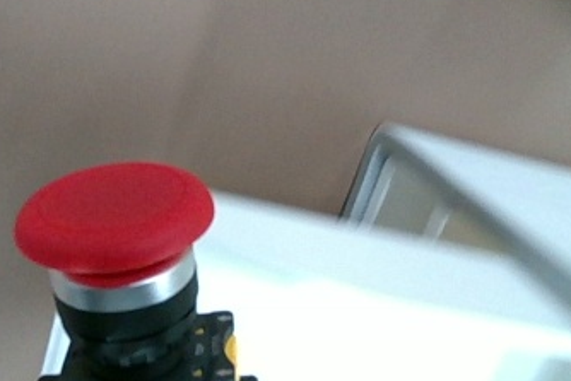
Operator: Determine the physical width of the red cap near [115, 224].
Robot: Around 3.9 centimetres
